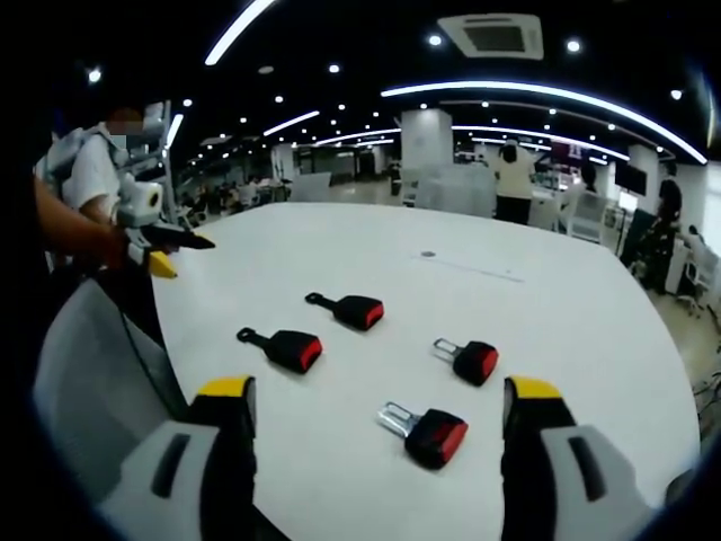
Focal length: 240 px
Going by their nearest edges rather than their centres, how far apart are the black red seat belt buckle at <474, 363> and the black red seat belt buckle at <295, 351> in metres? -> about 0.147 metres
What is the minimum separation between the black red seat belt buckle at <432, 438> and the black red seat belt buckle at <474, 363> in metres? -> about 0.070 metres
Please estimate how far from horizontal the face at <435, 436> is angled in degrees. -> about 7°
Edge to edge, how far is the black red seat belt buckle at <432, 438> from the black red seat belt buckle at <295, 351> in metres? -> about 0.103 metres
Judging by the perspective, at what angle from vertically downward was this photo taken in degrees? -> about 65°
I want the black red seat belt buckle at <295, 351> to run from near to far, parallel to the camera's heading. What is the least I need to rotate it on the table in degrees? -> about 64°
